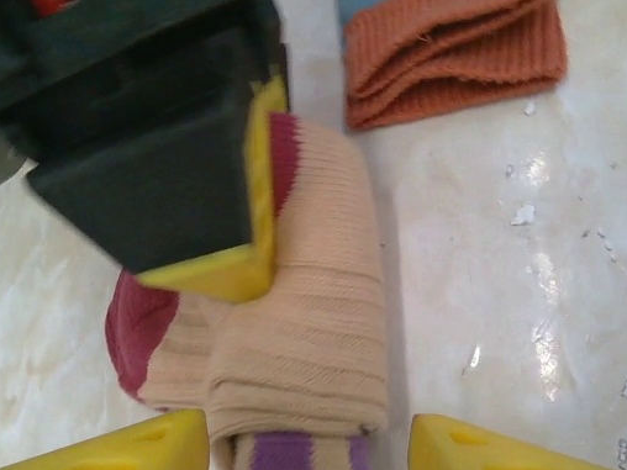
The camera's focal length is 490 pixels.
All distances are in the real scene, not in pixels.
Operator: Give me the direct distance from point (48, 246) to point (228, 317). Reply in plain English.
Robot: About 16.7 centimeters apart.
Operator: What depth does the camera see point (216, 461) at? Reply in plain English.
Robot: Maybe 11.8 centimeters.
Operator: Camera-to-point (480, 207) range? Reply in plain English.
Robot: 15.7 centimeters.
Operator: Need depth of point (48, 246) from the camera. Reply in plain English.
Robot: 25.4 centimeters from the camera.
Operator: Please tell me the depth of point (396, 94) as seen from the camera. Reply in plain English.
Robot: It's 17.2 centimeters away.
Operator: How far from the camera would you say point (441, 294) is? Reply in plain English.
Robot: 15.2 centimeters from the camera.
